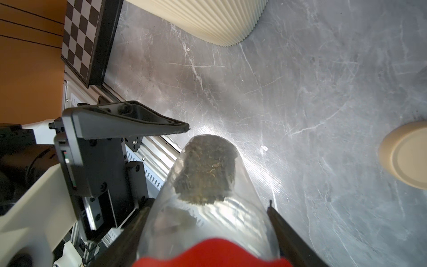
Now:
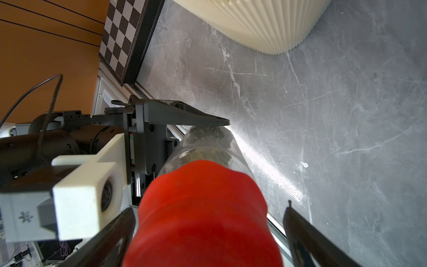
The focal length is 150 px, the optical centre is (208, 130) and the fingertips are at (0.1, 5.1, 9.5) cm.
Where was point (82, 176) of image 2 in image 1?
out of view
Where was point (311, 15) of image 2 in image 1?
[256, 7]
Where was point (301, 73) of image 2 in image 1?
[254, 62]
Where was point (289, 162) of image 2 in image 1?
[251, 147]
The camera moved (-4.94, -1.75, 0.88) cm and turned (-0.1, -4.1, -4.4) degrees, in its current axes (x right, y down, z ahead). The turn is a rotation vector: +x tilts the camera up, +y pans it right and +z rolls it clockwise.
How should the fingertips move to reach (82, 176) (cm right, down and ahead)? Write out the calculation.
In image 1: out of view, so can't triangulate
Depth ≈ 8.2 cm
Right of the camera ≈ -7.0 cm
Down from the camera ≈ 2.3 cm
Offset = (right, down, depth) - fingertips = (-7.0, 2.3, 8.2) - (0.1, 5.1, 9.5) = (-7.1, -2.8, -1.3) cm
Between the fingers? no
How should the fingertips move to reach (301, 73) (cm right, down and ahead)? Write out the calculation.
In image 1: (254, 62)
Lens distortion: small
Without the rotation = (254, 62) rotated by (0.1, 4.1, 4.4) degrees = (271, 64)
Shift in x = 271 - 301 = -30 px
Pixels from centre = 271 - 208 = 63 px
Depth = (focal length · move right - pixels from centre · move ahead) / shift = (150 · (-4.94) - 63 · 0.88) / (-30) = (-741 - 55.44) / (-30) = -796.44 / (-30) = 26.5 cm
Right of the camera ≈ 16.5 cm
Down from the camera ≈ -9.4 cm
Offset = (right, down, depth) - fingertips = (16.5, -9.4, 26.5) - (0.1, 5.1, 9.5) = (16.4, -14.5, 17.0) cm
Between the fingers? no
